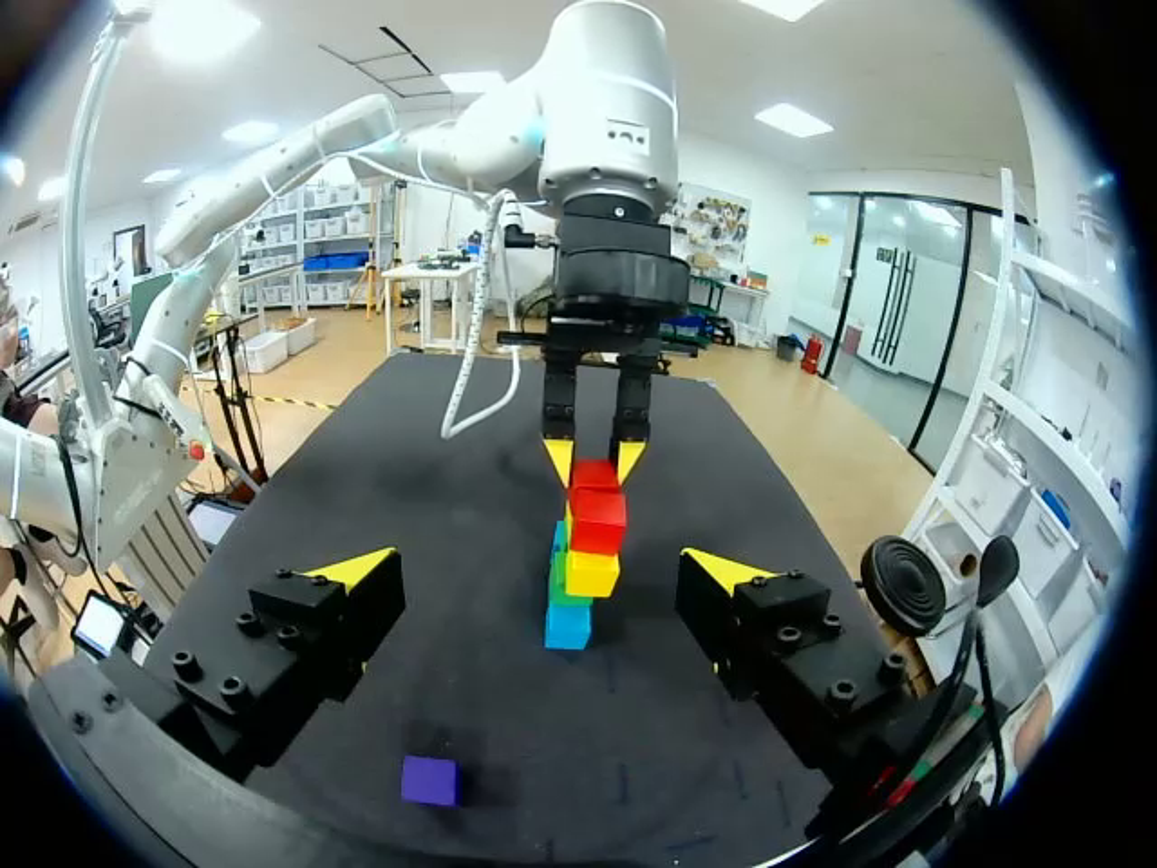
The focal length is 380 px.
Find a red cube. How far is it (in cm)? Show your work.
Position in the image: (597, 510)
Edges: (598, 490), (598, 554)
Span in pixels = 554 - 490 = 64 px
Physical span ~ 4.0 cm
Depth = focal length * physical span / span in pixels = 380 * 4.0 / 64 = 23.8 cm
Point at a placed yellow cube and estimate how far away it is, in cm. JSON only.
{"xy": [592, 574], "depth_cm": 22.5}
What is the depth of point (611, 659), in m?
0.24
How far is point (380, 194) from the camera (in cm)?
345.1
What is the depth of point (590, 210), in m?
0.21
